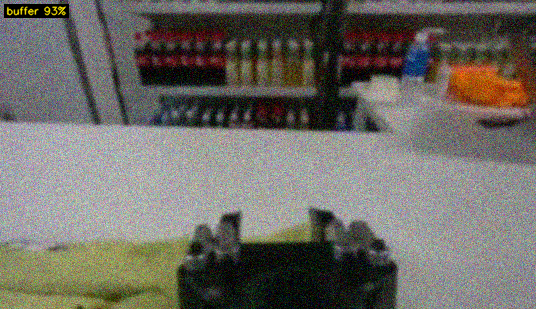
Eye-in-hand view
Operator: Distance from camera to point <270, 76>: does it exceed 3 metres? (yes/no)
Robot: No
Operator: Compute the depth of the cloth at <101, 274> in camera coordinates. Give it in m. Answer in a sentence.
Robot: From the lens, the cloth at <101, 274> is about 0.28 metres away.
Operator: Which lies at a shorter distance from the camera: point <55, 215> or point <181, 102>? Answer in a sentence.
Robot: Of point <55, 215> and point <181, 102>, the camera is closer to point <55, 215>.
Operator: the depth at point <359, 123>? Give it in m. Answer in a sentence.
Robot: From the lens, point <359, 123> is about 1.18 metres away.
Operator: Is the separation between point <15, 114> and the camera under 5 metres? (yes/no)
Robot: Yes
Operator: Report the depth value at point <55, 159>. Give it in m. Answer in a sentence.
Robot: Point <55, 159> appears at a camera distance of 0.52 metres.
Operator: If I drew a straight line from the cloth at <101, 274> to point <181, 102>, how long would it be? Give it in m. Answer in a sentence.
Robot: Measured point to point, the cloth at <101, 274> and point <181, 102> are 1.43 metres apart.
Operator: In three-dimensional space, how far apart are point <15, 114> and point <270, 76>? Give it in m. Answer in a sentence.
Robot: A string stretched from point <15, 114> to point <270, 76> would measure 2.10 metres.
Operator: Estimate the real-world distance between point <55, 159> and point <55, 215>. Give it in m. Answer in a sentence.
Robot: A straight line from point <55, 159> to point <55, 215> would be 0.20 metres long.
